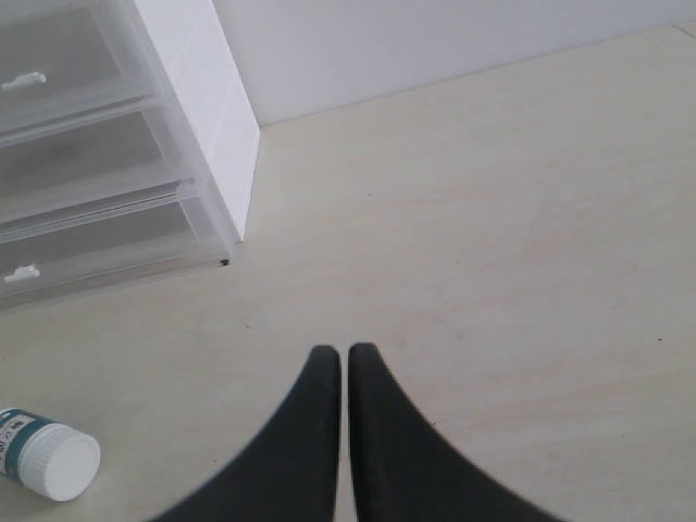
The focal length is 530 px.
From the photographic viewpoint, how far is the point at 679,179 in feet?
1.341

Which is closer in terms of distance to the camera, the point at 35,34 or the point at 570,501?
the point at 570,501

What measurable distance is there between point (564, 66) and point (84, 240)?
536 millimetres

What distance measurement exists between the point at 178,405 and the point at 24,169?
0.231 meters

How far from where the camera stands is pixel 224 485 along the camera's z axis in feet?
0.218

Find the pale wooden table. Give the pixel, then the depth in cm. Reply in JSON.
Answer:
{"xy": [489, 216], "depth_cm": 42.9}

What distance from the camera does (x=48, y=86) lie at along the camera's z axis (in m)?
0.388

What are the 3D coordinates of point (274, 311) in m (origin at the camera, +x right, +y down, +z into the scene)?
(-0.054, 0.054, 0.401)

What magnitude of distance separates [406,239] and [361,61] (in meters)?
0.299

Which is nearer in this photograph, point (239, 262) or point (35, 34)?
point (35, 34)

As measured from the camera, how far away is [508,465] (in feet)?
0.875

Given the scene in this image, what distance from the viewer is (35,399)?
15.22 inches

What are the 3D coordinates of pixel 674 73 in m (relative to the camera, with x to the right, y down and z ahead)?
(0.330, -0.167, 0.544)

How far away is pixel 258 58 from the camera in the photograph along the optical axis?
0.631 metres

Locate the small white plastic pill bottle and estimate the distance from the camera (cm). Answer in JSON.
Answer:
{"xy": [49, 457], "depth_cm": 29.6}

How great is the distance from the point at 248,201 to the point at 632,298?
35.0cm

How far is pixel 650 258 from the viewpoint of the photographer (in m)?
0.353

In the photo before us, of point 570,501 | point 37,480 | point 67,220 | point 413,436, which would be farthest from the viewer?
point 67,220

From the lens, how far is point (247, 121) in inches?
24.28
